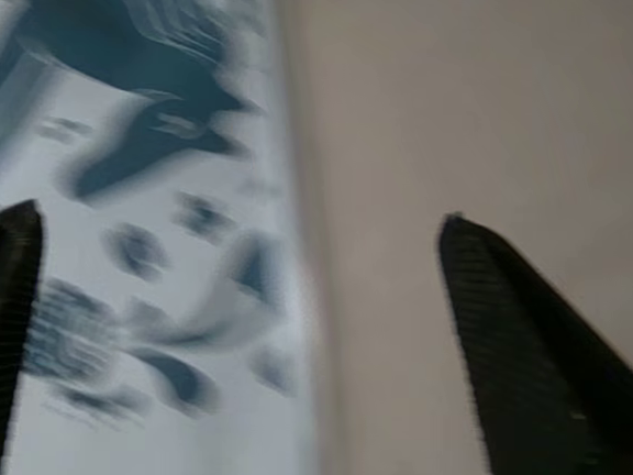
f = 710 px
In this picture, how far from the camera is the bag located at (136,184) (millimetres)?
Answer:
211 millimetres from the camera.
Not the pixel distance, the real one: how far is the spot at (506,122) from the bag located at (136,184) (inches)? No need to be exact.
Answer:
My estimate is 4 inches.
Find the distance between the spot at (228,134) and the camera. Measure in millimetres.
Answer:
Depth: 215 millimetres.
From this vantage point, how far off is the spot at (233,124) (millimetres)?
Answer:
It's about 216 millimetres away.
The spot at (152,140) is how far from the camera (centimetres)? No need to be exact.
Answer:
22 centimetres or so.
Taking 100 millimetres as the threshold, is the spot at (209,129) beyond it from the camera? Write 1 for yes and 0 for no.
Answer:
1
